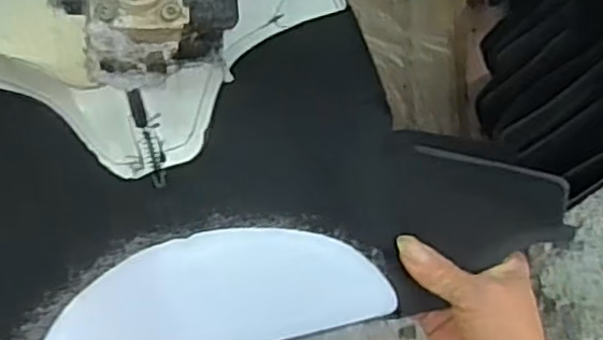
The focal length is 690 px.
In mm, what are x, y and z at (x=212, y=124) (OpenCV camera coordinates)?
(-55, -28, 416)

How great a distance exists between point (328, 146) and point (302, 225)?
0.050 meters

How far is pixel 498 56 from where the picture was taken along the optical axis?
0.581 metres

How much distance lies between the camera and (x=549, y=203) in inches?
16.88

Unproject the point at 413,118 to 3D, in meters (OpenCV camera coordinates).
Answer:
(0.102, -0.049, 0.692)

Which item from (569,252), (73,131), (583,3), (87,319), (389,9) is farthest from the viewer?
(389,9)

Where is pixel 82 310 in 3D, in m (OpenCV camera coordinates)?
(-0.117, 0.075, 0.353)

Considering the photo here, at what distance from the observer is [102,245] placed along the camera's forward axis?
37.5 cm

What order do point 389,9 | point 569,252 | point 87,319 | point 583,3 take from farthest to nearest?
point 389,9
point 569,252
point 583,3
point 87,319

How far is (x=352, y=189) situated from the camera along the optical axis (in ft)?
1.408

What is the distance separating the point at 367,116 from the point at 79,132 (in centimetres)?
17.2

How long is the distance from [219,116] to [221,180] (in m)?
0.038

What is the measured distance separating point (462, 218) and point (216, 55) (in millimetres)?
190

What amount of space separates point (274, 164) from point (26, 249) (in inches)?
6.17

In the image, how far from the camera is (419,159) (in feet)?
1.412

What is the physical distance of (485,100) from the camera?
0.575 meters

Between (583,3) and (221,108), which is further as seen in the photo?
(583,3)

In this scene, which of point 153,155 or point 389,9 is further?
point 389,9

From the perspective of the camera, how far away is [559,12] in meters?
0.572

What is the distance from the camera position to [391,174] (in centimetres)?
43.1

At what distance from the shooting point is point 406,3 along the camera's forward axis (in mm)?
720

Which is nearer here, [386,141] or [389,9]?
[386,141]

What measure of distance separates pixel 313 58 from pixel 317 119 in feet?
0.120
